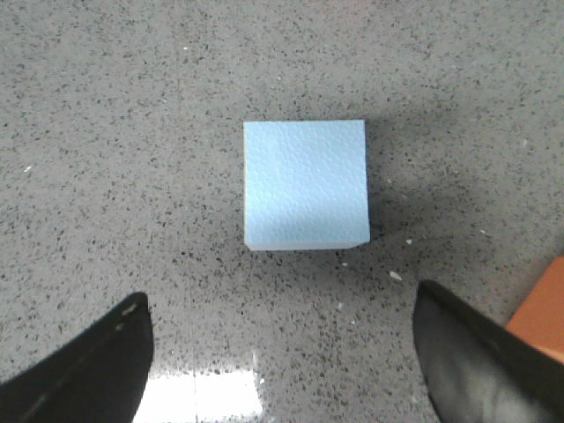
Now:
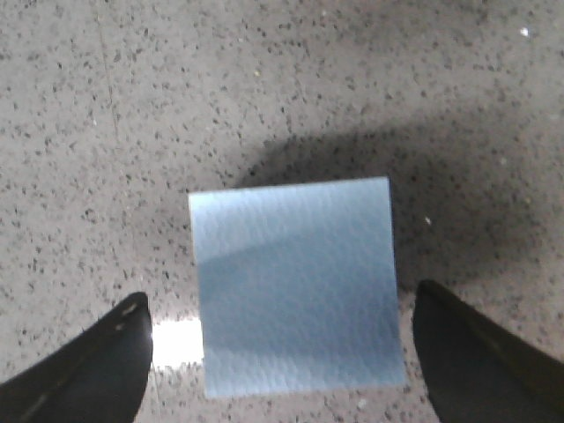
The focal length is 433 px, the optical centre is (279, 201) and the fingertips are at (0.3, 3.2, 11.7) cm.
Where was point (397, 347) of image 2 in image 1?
[366, 219]
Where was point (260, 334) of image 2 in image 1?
[281, 207]
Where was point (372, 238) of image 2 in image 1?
[352, 154]
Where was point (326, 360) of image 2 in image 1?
[321, 224]
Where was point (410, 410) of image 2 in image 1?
[374, 313]
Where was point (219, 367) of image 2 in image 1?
[255, 225]
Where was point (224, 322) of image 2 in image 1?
[259, 198]
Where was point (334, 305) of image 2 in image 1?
[328, 192]
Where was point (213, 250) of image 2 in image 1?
[256, 155]
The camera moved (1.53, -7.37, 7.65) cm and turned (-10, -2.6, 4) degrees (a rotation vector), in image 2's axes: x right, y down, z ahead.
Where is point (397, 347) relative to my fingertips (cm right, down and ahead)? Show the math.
Match in image 1: (366, 219)
Lens distortion: small
Corrected for the turn = (366, 219) rotated by (10, 2.6, -4) degrees = (386, 136)
Parallax in y = 136 - 347 = -211 px
Pixels from centre = 136 - 201 = -65 px
Depth = (focal length × move down - pixels from centre × move ahead) / parallax = (433 × (-7.37) - (-65) × 7.65) / (-211) = (-3191.21 - (-497.25)) / (-211) = -2693.96 / (-211) = 12.8 cm
Right of the camera = (x - centre x) × depth / focal length = (397 - 279) × 12.8 / 433 = 3.5 cm
Down from the camera = (y - centre y) × depth / focal length = (347 - 201) × 12.8 / 433 = 4.3 cm
Offset = (right, down, depth) - fingertips = (3.5, 4.3, 12.8) - (0.3, 3.2, 11.7) = (3.2, 1.1, 1.1) cm
Between the fingers? maybe
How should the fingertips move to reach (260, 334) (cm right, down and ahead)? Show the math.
Match in image 1: (281, 207)
Lens distortion: small
Corrected for the turn = (281, 207) rotated by (10, 2.6, -4) degrees = (299, 130)
Parallax in y = 130 - 334 = -204 px
Pixels from centre = 130 - 201 = -71 px
Depth = (focal length × move down - pixels from centre × move ahead) / parallax = (433 × (-7.37) - (-71) × 7.65) / (-204) = (-3191.21 - (-543.15)) / (-204) = -2648.06 / (-204) = 13.0 cm
Right of the camera = (x - centre x) × depth / focal length = (260 - 279) × 13.0 / 433 = -0.6 cm
Down from the camera = (y - centre y) × depth / focal length = (334 - 201) × 13.0 / 433 = 4.0 cm
Offset = (right, down, depth) - fingertips = (-0.6, 4.0, 13.0) - (0.3, 3.2, 11.7) = (-0.9, 0.8, 1.3) cm
Between the fingers? maybe
